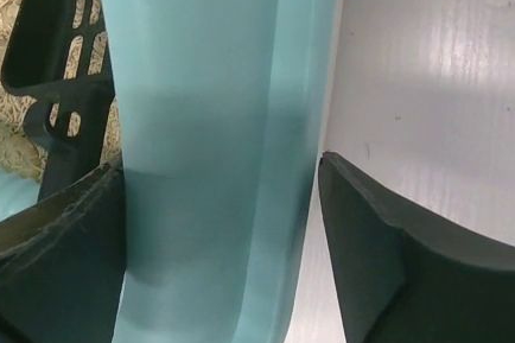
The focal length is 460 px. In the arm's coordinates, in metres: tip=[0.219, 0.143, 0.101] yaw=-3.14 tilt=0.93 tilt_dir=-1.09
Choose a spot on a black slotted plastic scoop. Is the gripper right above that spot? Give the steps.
Black slotted plastic scoop: at (44, 45)
Spot straight below the gripper: (229, 161)
Offset right in the picture ≈ -0.135 m
Offset up in the picture ≈ 0.040 m
Picture right, in the arm's axes = (cos(yaw), sin(yaw)) = (cos(-3.14), sin(-3.14)) = (-1.000, -0.002)
Picture up, in the arm's axes = (-sin(yaw), cos(yaw)) = (0.002, -1.000)
Move = offset right · picture right + offset up · picture up = -0.135 · (-1.000, -0.002) + 0.040 · (0.002, -1.000) = (0.135, -0.040) m
Target = tip + move = (0.219, 0.143) + (0.135, -0.040) = (0.354, 0.103) m
Length of the move = √(0.135² + (-0.040)²) = 0.141 m
Lined up (within 0.02 m)? 0.141 ≥ 0.02, so no
